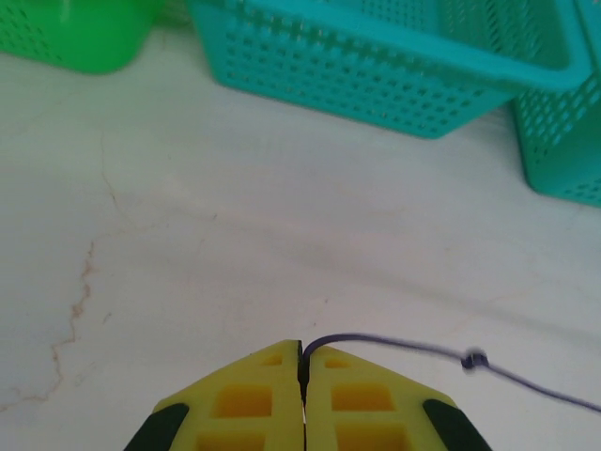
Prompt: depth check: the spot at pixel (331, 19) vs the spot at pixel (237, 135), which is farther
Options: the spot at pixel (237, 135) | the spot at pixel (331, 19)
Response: the spot at pixel (237, 135)

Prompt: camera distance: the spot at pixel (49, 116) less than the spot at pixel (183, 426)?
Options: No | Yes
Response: No

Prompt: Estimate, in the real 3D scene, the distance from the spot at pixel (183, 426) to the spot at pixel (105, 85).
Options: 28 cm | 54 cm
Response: 28 cm

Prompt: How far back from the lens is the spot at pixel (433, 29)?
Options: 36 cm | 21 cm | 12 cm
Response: 36 cm

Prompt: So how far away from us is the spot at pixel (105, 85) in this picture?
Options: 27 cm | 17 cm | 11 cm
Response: 27 cm

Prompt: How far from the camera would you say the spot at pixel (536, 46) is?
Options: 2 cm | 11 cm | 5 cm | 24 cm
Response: 24 cm

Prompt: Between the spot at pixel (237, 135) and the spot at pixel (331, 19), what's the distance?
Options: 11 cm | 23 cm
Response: 11 cm

